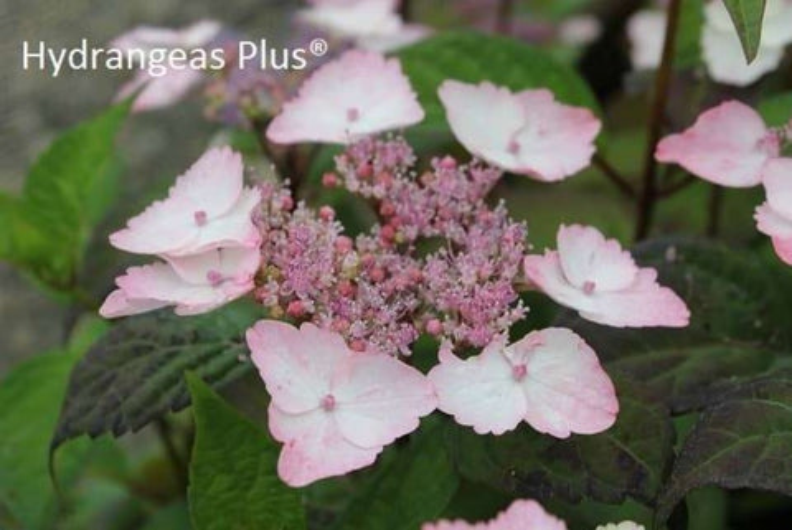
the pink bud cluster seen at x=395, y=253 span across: 5 cm
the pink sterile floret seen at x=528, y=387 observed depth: 39 cm
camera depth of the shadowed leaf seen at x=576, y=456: 40 cm
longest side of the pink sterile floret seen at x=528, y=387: 3 cm
